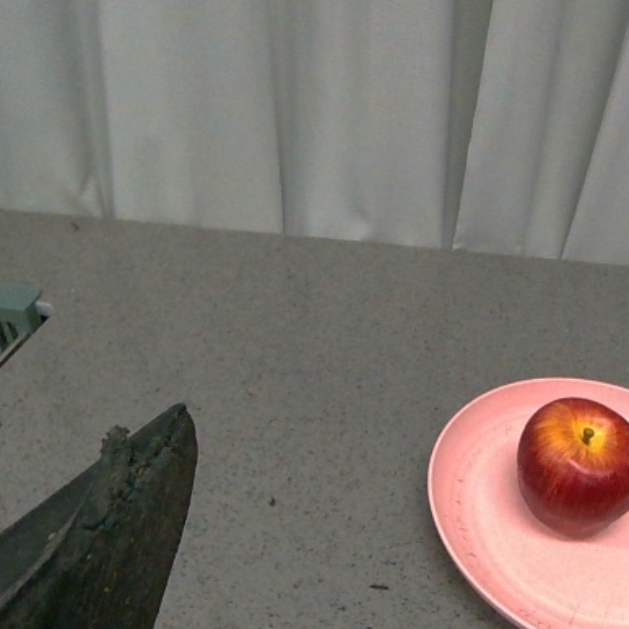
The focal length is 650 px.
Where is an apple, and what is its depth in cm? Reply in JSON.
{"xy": [581, 451], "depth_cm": 39.4}
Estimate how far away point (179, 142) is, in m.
0.716
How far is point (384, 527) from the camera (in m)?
0.426
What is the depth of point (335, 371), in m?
0.558
